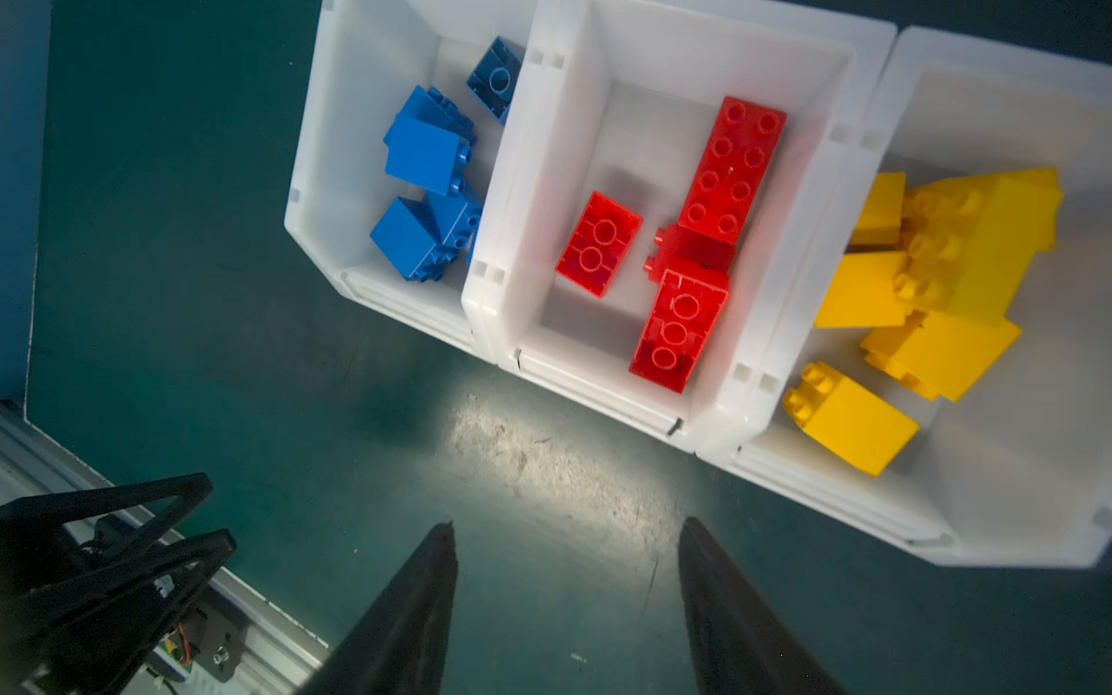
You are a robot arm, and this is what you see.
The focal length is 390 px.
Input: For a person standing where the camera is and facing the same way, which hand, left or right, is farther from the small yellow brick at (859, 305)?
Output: Left.
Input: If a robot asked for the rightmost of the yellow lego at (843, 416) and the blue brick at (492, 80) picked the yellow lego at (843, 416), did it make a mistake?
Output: No.
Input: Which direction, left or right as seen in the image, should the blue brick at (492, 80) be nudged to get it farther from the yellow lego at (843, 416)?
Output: Left.
